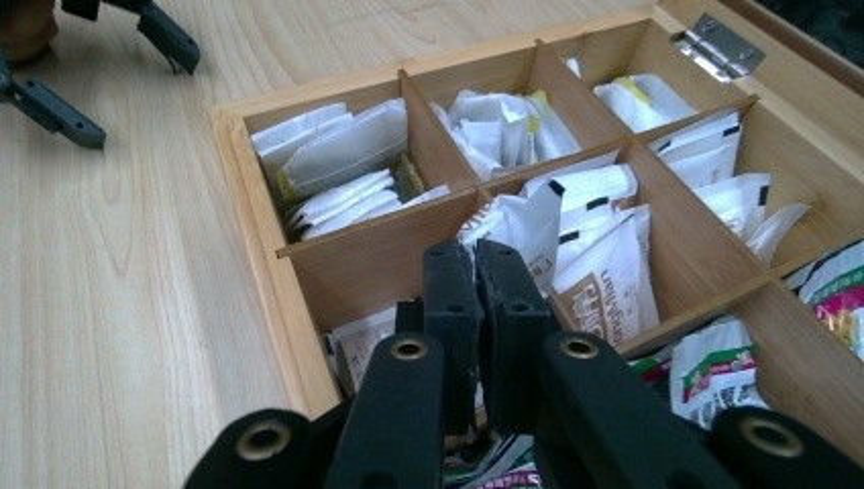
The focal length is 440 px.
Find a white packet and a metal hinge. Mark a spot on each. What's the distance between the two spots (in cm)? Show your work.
White packet: at (712, 371), depth ≈ 13.5 cm
Metal hinge: at (722, 51), depth ≈ 21.0 cm
Difference across the image ≈ 14.2 cm
Depth difference = 21.0 - 13.5 = 7.5 cm
Straight-line distance = √(difference across the image² + depth difference²) = √(14.2² + 7.5²) = 16.1 cm
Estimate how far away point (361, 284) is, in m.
0.171
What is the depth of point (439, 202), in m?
0.152
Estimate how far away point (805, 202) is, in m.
0.186
